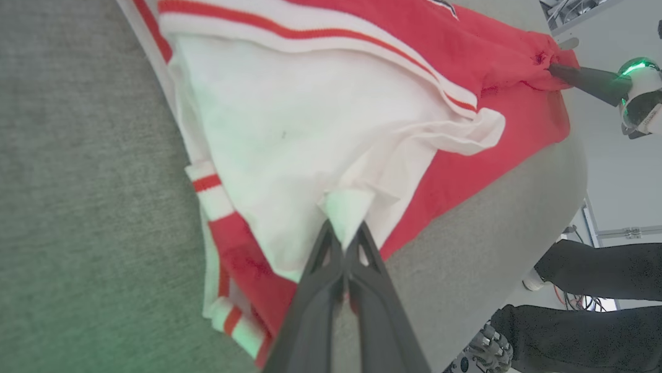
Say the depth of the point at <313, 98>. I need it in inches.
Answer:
around 5.9in
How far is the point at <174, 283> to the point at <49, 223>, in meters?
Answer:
around 0.044m
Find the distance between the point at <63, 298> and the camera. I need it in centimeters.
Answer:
around 10.0cm
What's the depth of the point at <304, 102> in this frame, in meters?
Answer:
around 0.147m
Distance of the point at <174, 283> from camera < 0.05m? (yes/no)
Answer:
no
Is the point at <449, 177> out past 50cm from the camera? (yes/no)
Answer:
no
